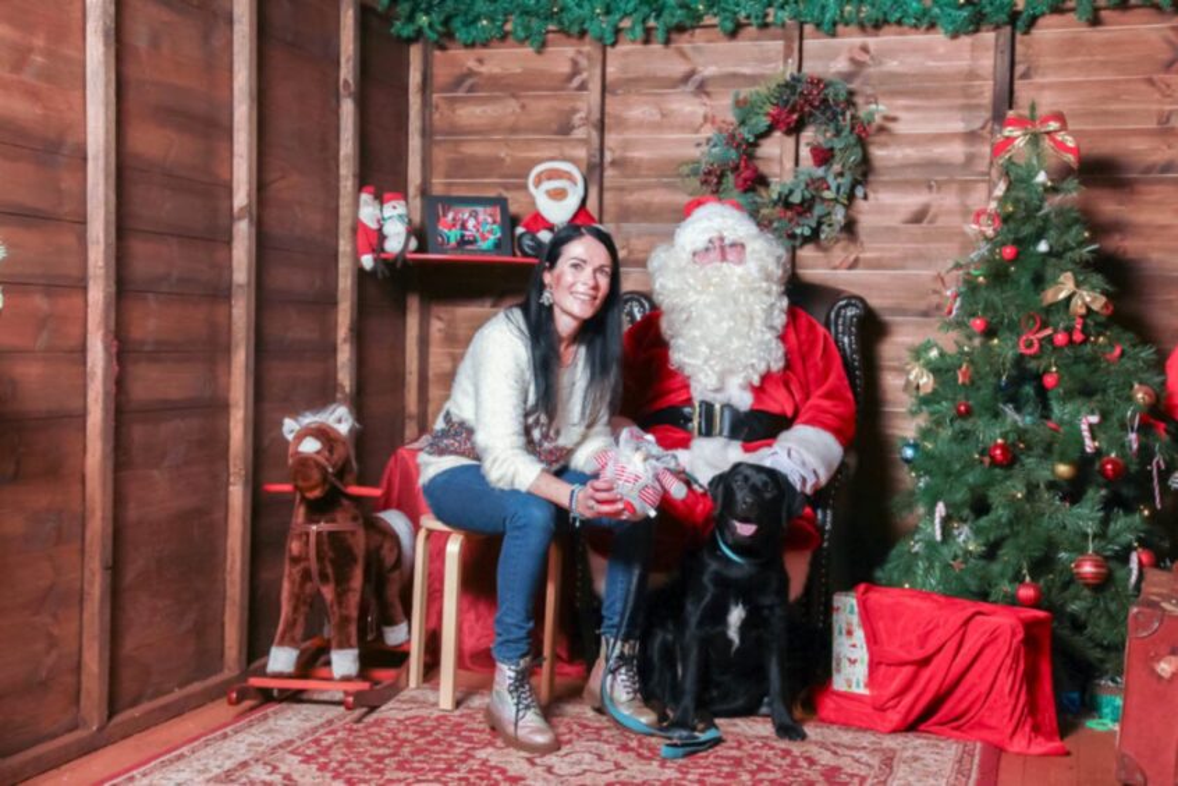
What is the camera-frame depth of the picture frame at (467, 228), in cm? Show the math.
Edges: (422, 225), (511, 227)
Actual size parallel to the image plane ≈ 31.4 cm
Apparent size = √((511 − 422)² + (227 − 225)²) = 89 px
Focal length ≈ 1260 px
Depth = focal length × actual size / apparent size = 1260 × 31.4 / 89 = 444.5 cm
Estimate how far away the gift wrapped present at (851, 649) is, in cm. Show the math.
Edges: (847, 592), (849, 693)
Actual size parallel to the image plane ≈ 27.5 cm
Apparent size = √((849 − 847)² + (693 − 592)²) = 101 px
Depth = focal length × actual size / apparent size = 1260 × 27.5 / 101 = 343.1 cm
